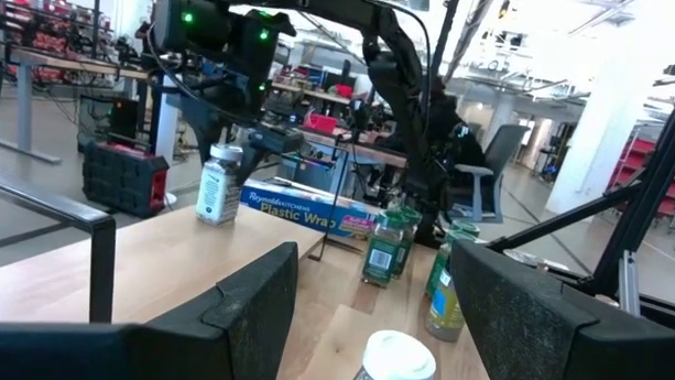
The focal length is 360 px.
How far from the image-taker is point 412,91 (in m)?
0.566

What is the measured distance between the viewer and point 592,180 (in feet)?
12.553

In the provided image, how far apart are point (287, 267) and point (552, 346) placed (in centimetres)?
5.8

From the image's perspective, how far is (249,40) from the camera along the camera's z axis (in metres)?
0.399

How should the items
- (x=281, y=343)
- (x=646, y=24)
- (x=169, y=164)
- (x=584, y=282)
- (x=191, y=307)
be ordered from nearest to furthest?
(x=191, y=307)
(x=281, y=343)
(x=584, y=282)
(x=169, y=164)
(x=646, y=24)

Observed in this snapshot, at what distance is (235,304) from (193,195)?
307.4cm

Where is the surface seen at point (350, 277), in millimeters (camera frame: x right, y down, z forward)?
(20, 131, 534)

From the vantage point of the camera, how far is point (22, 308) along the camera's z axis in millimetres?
268

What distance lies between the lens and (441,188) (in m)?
0.703

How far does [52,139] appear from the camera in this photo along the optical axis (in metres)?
3.293

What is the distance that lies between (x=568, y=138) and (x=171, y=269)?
489.5 centimetres

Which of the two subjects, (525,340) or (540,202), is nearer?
(525,340)

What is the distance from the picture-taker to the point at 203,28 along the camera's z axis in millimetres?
369

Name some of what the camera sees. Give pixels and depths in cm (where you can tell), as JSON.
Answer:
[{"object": "white-lidded jar", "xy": [396, 362], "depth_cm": 21.4}, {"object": "clear white-capped jar", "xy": [218, 185]}, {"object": "shelf", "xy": [149, 241], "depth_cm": 40.6}, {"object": "long blue packet", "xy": [303, 208], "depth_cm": 67.5}]

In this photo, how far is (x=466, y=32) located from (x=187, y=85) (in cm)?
432.4

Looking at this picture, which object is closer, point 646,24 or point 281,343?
point 281,343

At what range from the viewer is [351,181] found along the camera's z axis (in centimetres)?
266.8

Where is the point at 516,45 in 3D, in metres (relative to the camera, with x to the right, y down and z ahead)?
(2.150, -1.728, 4.259)
